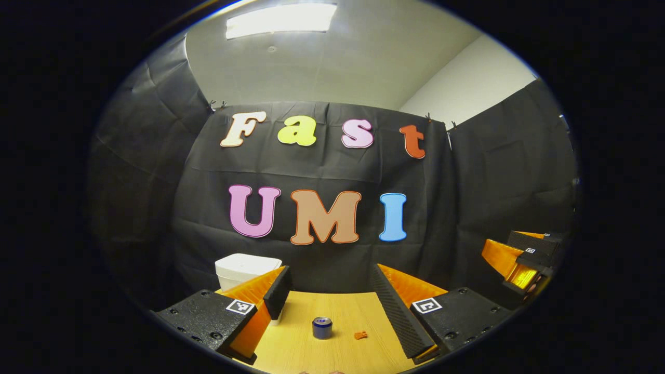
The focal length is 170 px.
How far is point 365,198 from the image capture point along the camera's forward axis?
2.626 ft

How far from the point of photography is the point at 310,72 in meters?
1.546

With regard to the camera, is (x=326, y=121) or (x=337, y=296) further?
(x=326, y=121)

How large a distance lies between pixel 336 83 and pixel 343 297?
2426mm

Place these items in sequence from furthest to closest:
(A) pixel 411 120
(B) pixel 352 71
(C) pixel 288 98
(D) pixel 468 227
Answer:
1. (C) pixel 288 98
2. (B) pixel 352 71
3. (A) pixel 411 120
4. (D) pixel 468 227

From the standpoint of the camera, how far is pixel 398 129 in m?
0.892

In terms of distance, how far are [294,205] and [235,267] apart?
17.50 inches

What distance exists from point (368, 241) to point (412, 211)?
294 millimetres

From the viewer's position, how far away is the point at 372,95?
1.881 meters

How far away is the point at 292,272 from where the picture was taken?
0.716 m

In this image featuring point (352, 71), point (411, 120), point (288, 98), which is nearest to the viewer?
point (411, 120)

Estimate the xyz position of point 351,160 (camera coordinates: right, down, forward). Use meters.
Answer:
(0.099, -0.165, 0.840)

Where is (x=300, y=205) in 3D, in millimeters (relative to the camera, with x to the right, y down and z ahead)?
(-148, 88, 739)

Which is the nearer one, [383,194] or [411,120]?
[383,194]

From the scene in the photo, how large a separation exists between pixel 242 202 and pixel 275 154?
0.334 metres

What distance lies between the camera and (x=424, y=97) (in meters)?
1.443

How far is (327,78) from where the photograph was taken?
5.403ft

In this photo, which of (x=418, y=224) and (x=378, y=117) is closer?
(x=418, y=224)

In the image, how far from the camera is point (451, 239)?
0.733m

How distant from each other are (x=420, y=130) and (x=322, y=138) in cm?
62.8

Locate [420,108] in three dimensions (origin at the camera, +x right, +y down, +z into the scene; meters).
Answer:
(1.052, -1.088, 1.547)

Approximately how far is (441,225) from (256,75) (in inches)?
103.23

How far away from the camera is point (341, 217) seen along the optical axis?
770 millimetres
